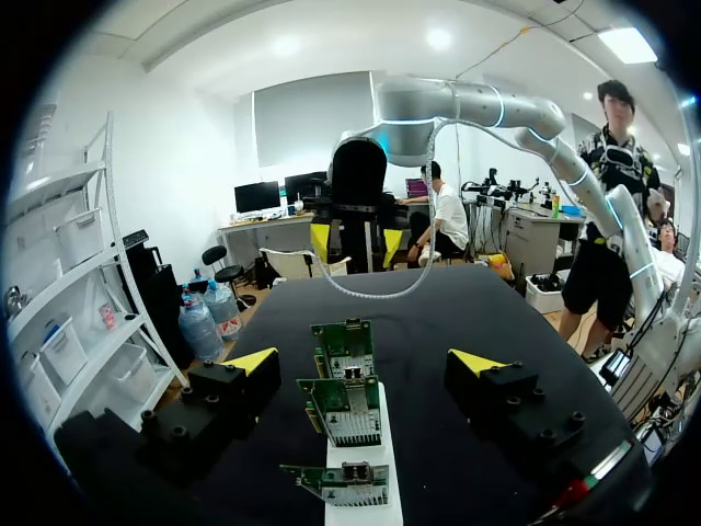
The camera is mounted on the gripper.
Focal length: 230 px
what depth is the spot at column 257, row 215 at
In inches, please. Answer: 102.3
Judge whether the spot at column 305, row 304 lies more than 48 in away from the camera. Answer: Nope
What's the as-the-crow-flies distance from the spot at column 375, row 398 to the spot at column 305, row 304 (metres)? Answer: 0.434
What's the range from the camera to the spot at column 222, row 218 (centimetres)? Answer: 242.0
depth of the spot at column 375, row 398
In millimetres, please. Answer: 171
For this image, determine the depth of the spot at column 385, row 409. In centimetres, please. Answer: 27.7
